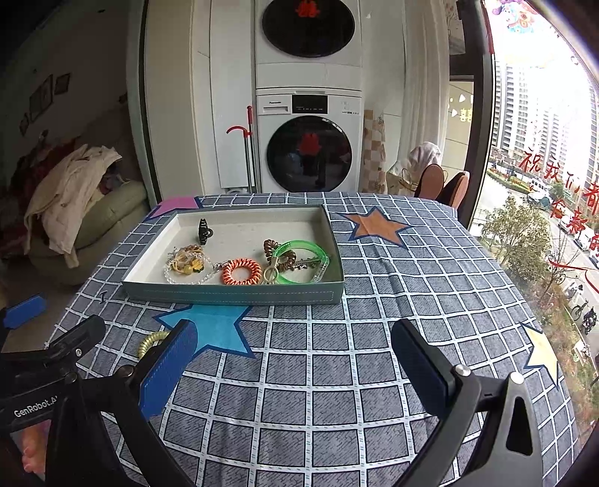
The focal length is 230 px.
As for point 292,295 and point 305,75, the farther away is point 305,75.
In this image, point 330,289 is behind point 204,431 by roughly 10.6cm.
Straight-line distance, point 276,121 to point 306,160: 28.7cm.
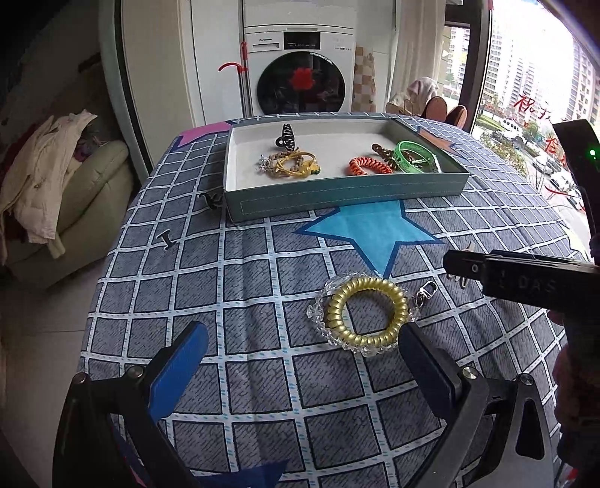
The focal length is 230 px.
As for point 247,309 and point 126,143, the farther away is point 126,143.
In this image, point 215,143 is behind point 257,430 by roughly 25.3cm.
Straight-line distance, point 215,143 to point 285,425: 41.4cm.
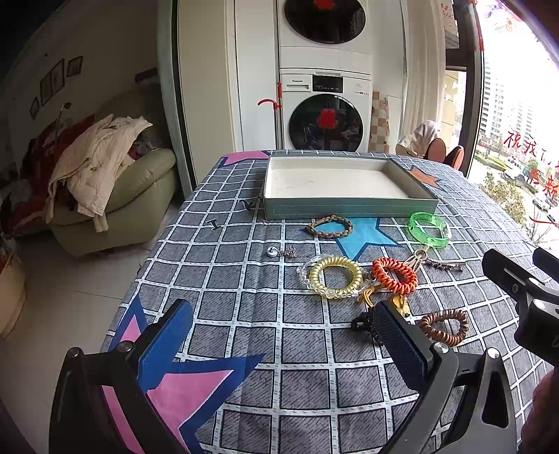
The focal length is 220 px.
As for point 247,400 and point 455,192, the farther away is point 455,192.
Straight-line distance, point 377,164 to point 455,192: 22.0cm.
